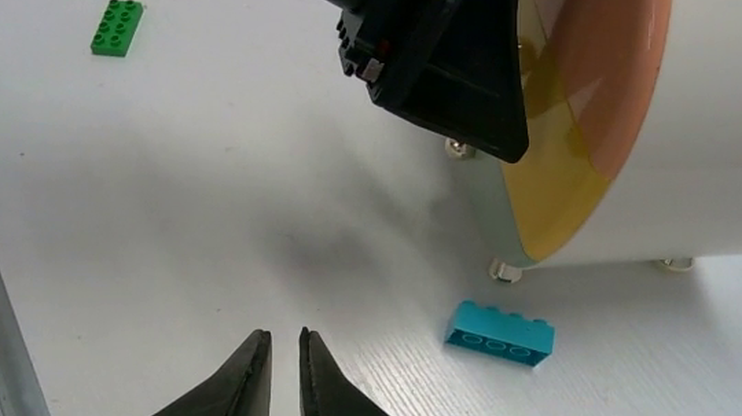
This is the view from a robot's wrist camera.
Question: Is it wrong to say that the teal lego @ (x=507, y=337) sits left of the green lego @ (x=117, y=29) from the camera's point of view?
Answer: Yes

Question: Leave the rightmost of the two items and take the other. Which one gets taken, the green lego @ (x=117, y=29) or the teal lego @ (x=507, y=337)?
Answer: The green lego

